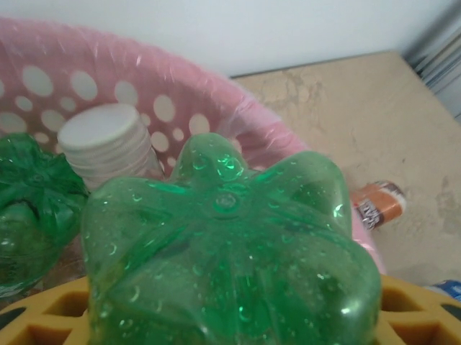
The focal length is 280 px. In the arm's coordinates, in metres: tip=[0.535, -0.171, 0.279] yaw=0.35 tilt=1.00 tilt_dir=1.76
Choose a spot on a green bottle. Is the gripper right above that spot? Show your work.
Green bottle: pixel (230, 244)
Spot straight below the gripper: (229, 272)
Offset right in the image ≈ -0.010 m
Offset up in the image ≈ -0.001 m
Image right, in the arm's axes = (cos(yaw), sin(yaw)) = (cos(0.35), sin(0.35)) = (0.939, 0.343)
Image up, in the arm's axes = (-sin(yaw), cos(yaw)) = (-0.343, 0.939)
Move = offset right × image right + offset up × image up = -0.010 × (0.939, 0.343) + (-0.001) × (-0.343, 0.939) = (-0.009, -0.004) m
Goal = tip + move = (0.535, -0.171) + (-0.009, -0.004) = (0.526, -0.175) m
Distance to move = √((-0.009)² + (-0.004)²) = 0.010 m
Lined up (within 0.02 m)? 0.010 < 0.02, so yes
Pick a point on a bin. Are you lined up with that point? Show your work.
Bin: pixel (274, 140)
Spot straight below the gripper: (229, 272)
Offset right in the image ≈ 0.020 m
Offset up in the image ≈ 0.058 m
Image right, in the arm's axes = (cos(yaw), sin(yaw)) = (cos(0.35), sin(0.35)) = (0.939, 0.343)
Image up, in the arm's axes = (-sin(yaw), cos(yaw)) = (-0.343, 0.939)
Move = offset right × image right + offset up × image up = 0.020 × (0.939, 0.343) + 0.058 × (-0.343, 0.939) = (-0.001, 0.061) m
Goal = tip + move = (0.535, -0.171) + (-0.001, 0.061) = (0.534, -0.110) m
Distance to move = √((-0.001)² + 0.061²) = 0.061 m
Lined up (within 0.02 m)? 0.061 ≥ 0.02, so no
